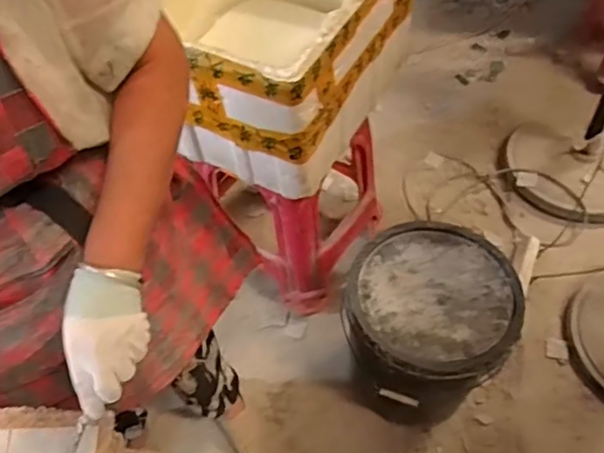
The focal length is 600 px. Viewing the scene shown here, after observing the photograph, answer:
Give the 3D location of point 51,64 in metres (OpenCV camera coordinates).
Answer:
(-0.228, -0.148, 0.536)

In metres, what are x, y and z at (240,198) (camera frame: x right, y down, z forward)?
(-0.193, -0.085, 1.831)

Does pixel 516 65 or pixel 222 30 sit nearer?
pixel 222 30

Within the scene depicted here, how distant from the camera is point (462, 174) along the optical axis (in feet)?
6.094

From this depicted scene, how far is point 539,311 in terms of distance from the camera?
5.077 feet

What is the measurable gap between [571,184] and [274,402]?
1.018 m

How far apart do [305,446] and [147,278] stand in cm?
81.2

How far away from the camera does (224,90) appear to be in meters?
1.002

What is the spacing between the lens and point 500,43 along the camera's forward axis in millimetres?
2316

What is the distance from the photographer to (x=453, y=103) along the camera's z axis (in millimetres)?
2144

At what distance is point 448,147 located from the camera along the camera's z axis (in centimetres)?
189.7

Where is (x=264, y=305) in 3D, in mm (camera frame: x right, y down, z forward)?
(-106, 209, 1603)

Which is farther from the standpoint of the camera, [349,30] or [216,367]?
[216,367]

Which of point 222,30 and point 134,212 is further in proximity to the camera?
point 222,30

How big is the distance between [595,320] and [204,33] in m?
1.104

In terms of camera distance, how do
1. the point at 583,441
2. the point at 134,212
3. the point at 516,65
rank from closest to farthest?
the point at 134,212
the point at 583,441
the point at 516,65

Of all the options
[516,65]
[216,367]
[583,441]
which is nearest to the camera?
[216,367]

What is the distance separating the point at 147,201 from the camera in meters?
0.612

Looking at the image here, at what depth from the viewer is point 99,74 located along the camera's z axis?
23.14 inches

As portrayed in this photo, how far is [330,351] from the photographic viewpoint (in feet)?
5.025

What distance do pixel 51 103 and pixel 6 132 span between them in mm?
53

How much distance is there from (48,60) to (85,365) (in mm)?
287

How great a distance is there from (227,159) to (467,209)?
2.874 feet
